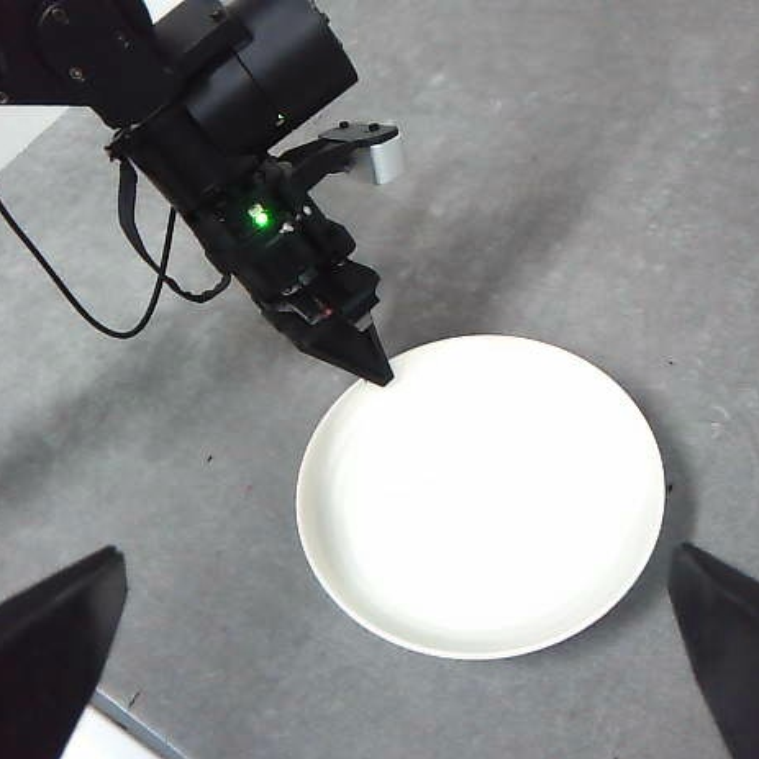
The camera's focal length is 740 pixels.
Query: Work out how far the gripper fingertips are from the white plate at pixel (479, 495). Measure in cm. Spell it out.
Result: thirty-two centimetres
